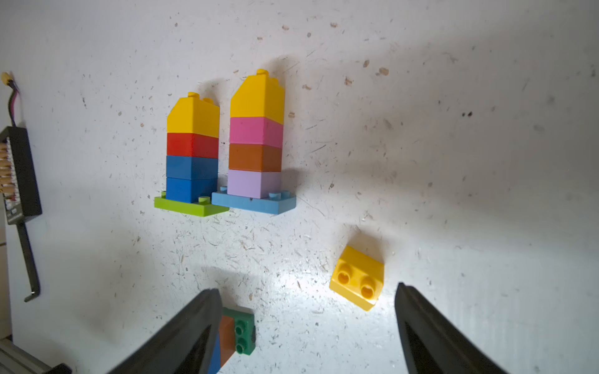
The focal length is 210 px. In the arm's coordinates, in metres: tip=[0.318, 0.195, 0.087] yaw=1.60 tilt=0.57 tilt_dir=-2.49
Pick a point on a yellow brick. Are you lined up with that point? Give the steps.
Yellow brick: pixel (358, 274)
Spot straight below the gripper: (340, 249)
Gap right in the image ~ 0.018 m
Gap up in the image ~ -0.008 m
Image right, in the arm's axes = (cos(yaw), sin(yaw)) = (cos(1.60), sin(1.60)) = (-0.029, 1.000)
Image up, in the arm's axes = (-sin(yaw), cos(yaw)) = (-1.000, -0.029)
Move = gap right * image right + gap up * image up = 0.018 * (-0.029, 1.000) + (-0.008) * (-1.000, -0.029) = (0.007, 0.018) m
Goal = tip + move = (0.318, 0.195) + (0.007, 0.018) = (0.325, 0.213) m
Distance to move = sqrt(0.007**2 + 0.018**2) = 0.019 m
Lined up (within 0.02 m)? 0.019 < 0.02, so yes
